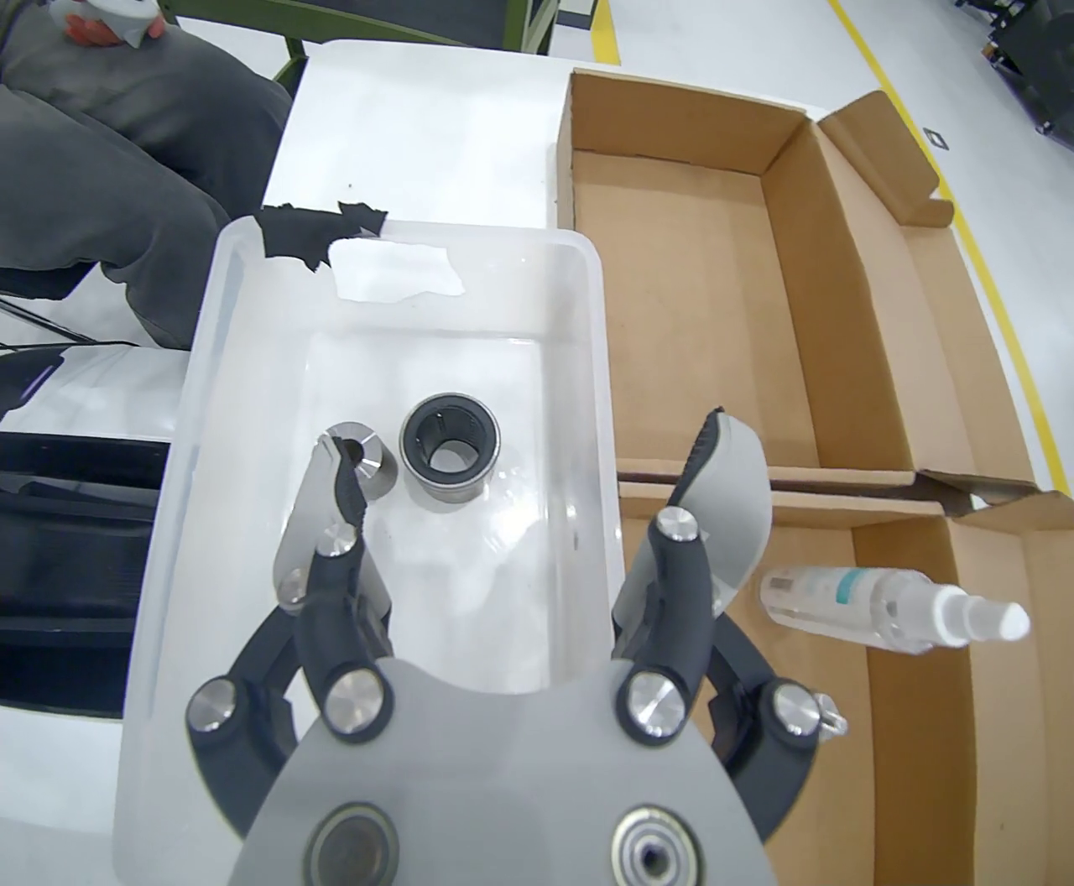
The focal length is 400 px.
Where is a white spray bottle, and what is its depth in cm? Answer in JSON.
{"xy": [889, 609], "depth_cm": 17.5}
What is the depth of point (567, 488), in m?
0.247
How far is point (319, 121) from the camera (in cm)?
35.3
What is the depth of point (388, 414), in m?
0.280
